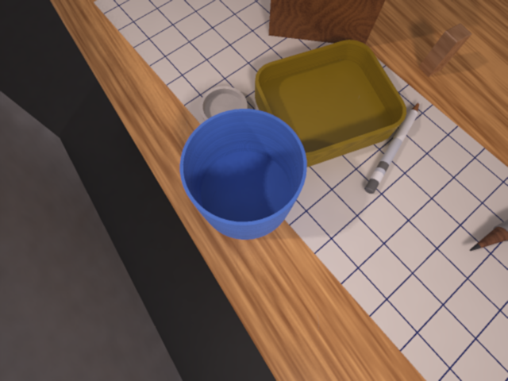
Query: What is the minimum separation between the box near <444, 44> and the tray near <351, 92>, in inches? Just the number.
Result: 2.5
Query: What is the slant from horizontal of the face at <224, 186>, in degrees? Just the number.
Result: 0
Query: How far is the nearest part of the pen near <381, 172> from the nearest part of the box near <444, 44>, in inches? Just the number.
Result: 1.7
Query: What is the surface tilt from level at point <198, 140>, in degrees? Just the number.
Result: 89
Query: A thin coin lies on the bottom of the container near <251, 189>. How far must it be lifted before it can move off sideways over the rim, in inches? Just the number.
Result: 2.7
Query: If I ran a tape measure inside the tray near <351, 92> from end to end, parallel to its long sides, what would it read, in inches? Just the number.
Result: 5.0
